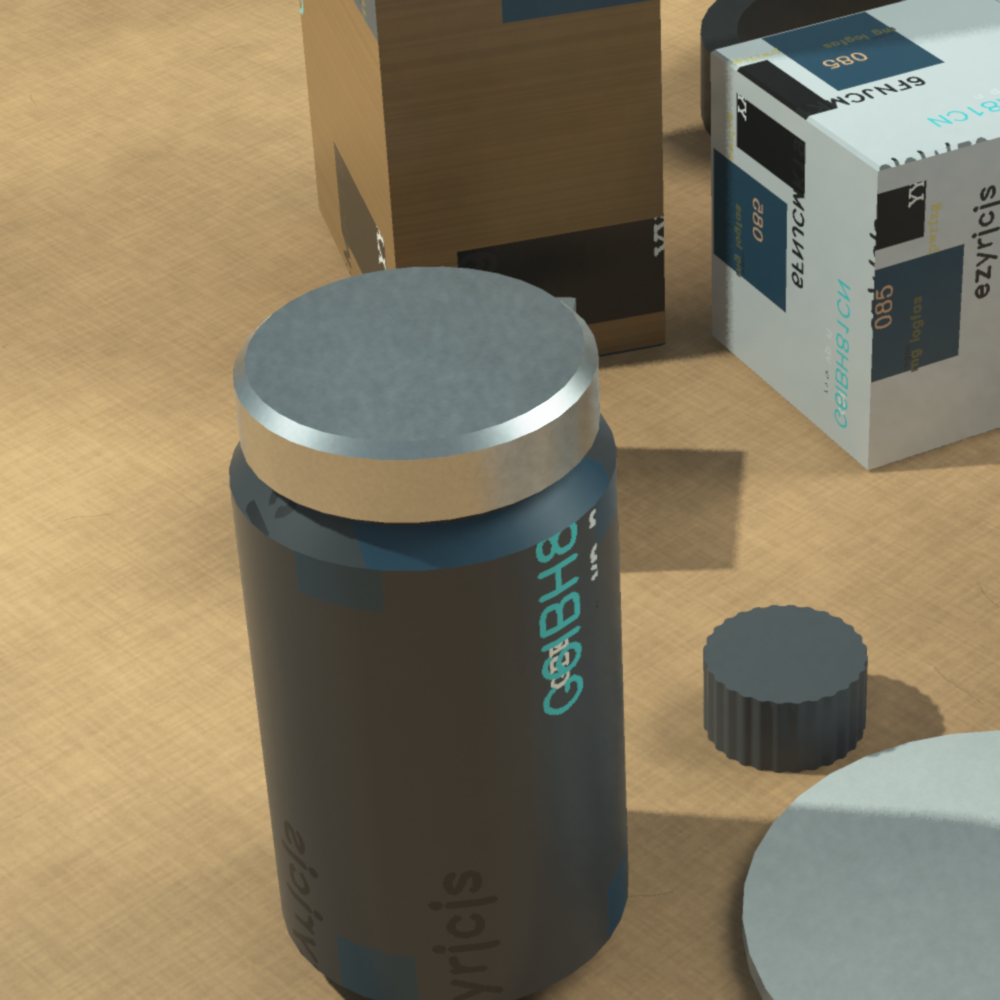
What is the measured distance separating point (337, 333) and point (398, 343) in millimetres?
10

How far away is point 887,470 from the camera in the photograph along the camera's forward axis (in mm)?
591

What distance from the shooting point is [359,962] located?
0.451m

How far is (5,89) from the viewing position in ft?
2.546

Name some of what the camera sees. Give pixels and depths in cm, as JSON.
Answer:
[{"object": "cap", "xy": [785, 688], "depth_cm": 50.2}]

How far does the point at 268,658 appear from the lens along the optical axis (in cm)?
42.8

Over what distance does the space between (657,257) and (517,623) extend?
0.229 metres

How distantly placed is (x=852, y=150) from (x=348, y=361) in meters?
0.180

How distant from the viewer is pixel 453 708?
41.6 cm

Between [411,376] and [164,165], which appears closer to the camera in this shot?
[411,376]

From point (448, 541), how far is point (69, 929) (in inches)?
4.95

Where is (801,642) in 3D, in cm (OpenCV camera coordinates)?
(5.7, 2.7, 51.3)

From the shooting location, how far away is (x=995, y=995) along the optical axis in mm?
451

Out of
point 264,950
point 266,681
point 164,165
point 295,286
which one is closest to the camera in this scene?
point 266,681

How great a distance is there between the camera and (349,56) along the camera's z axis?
2.020 ft

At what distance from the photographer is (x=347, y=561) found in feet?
1.324

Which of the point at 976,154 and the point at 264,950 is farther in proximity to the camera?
the point at 976,154

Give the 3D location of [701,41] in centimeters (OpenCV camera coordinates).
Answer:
(5.4, -12.3, 72.6)
